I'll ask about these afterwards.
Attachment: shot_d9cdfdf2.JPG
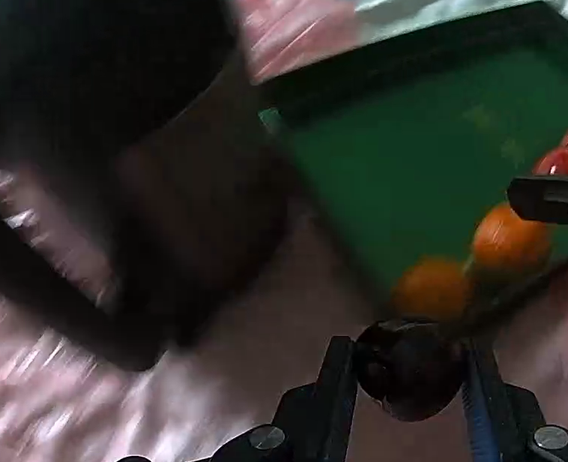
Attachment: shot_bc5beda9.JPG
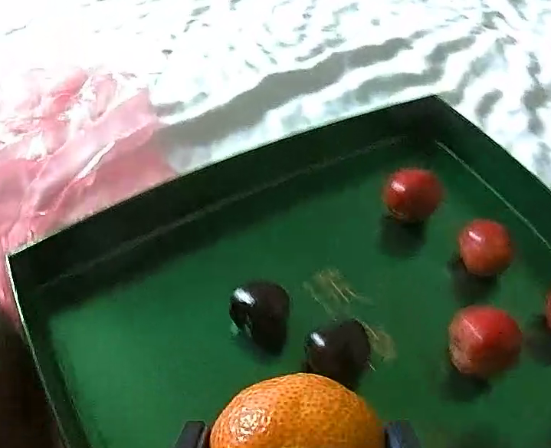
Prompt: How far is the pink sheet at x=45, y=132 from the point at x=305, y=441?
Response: Around 296 millimeters.

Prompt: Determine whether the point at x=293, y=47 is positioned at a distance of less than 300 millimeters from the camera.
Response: no

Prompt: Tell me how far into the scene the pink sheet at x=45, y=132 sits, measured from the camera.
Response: The camera is 306 millimeters from the pink sheet at x=45, y=132.

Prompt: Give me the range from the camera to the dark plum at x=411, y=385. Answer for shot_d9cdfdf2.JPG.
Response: Roughly 99 millimeters from the viewpoint.

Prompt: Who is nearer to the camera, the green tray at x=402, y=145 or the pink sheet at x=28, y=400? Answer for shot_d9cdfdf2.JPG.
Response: The closer one is the pink sheet.

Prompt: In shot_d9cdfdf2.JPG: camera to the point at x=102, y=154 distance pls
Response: About 152 millimeters.

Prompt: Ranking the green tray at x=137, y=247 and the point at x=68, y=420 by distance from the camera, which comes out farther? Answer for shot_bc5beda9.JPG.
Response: It's the green tray at x=137, y=247.

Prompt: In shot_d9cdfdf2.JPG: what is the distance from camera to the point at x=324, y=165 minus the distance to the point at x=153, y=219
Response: Around 118 millimeters deeper.

